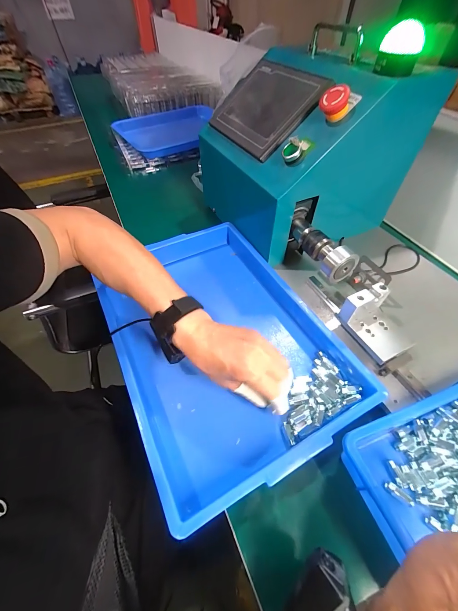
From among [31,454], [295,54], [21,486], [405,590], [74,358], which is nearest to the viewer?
[405,590]

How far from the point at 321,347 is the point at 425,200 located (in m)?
0.383

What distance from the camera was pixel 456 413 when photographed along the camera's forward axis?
32.2 cm

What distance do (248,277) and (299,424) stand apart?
0.282 m

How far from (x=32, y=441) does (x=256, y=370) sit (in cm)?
23.3

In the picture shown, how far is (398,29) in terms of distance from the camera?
327 mm

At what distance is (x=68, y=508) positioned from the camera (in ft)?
0.851

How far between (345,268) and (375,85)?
25.0 centimetres

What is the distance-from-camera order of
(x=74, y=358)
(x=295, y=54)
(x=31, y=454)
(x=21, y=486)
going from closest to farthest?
(x=21, y=486), (x=31, y=454), (x=295, y=54), (x=74, y=358)

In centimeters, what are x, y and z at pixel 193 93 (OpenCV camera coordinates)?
(-13.9, -83.4, 101.9)

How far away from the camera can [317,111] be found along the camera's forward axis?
15.26 inches

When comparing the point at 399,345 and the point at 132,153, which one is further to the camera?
the point at 132,153

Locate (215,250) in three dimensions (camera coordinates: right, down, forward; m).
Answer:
(-0.029, -0.117, 0.554)

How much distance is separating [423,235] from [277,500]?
1.857 ft

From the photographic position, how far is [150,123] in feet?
3.081

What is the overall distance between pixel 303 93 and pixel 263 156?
113mm

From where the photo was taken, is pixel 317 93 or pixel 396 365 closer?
pixel 396 365

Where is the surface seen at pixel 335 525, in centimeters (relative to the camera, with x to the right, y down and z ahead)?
(11.6, 24.2, 28.4)

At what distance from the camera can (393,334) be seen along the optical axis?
36.1 cm

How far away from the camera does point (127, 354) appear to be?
0.377 meters

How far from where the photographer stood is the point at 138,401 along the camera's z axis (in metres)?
0.338

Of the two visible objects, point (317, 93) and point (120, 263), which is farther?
point (317, 93)

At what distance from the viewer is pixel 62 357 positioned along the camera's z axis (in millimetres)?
823
